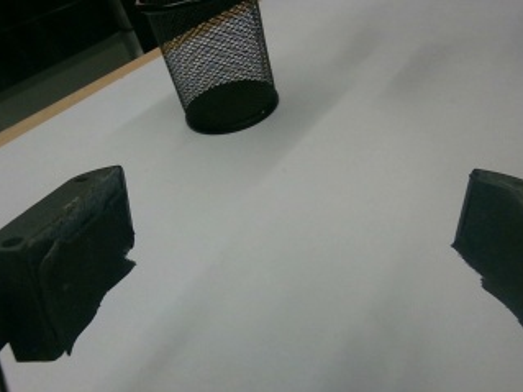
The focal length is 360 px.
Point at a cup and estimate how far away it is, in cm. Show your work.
Pixel: (220, 71)
Endpoints: (168, 69), (266, 49)
Size in the image = sqrt((266 - 168)^2 + (69 - 49)^2) = 100 px
Actual size: about 7.6 cm
Distance = focal length * actual size / size in the image = 360 * 7.6 / 100 = 27.4 cm
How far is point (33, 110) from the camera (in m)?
1.518
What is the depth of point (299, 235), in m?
0.192
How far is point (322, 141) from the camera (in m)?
0.253
